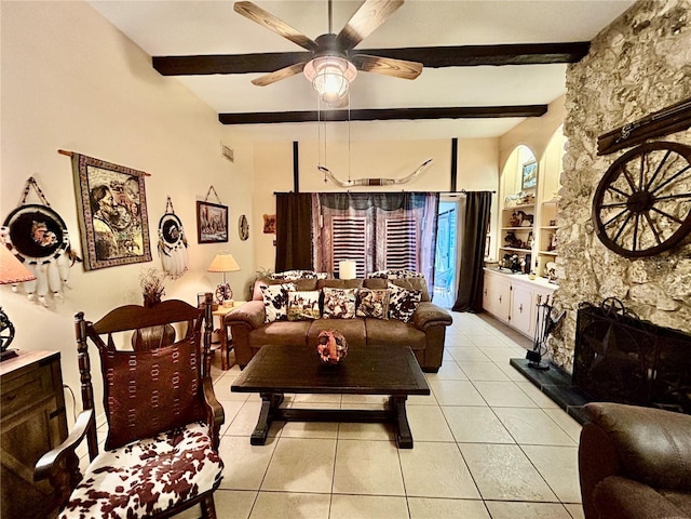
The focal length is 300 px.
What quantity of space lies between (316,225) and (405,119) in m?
2.25

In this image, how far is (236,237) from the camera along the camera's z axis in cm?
480

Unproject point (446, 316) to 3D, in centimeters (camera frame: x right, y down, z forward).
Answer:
(103, 58, 310)

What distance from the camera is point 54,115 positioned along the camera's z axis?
190 centimetres

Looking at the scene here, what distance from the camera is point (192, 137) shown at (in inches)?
138

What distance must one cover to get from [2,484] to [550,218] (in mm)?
5363

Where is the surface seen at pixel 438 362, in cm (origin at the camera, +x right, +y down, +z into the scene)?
(97, 107, 312)

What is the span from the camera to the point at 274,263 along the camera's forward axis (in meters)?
5.59

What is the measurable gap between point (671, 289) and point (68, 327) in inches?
155

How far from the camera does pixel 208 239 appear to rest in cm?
386

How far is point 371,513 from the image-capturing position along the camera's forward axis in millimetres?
1586

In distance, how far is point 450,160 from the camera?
17.3 feet

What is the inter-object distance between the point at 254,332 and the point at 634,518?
2.85 metres

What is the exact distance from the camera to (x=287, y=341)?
3.08 m

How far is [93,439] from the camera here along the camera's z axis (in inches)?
56.2

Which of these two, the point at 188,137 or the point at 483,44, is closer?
the point at 483,44

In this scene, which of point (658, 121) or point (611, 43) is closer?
point (658, 121)

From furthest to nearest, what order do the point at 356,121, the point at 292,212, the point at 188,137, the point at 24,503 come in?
the point at 292,212, the point at 356,121, the point at 188,137, the point at 24,503

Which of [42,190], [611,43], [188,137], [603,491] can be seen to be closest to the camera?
[603,491]

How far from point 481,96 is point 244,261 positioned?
4169 millimetres

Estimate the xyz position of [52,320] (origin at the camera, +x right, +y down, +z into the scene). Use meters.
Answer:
(-1.86, 0.39, 1.91)

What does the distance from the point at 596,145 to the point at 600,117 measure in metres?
0.22

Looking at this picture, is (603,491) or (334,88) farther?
(334,88)
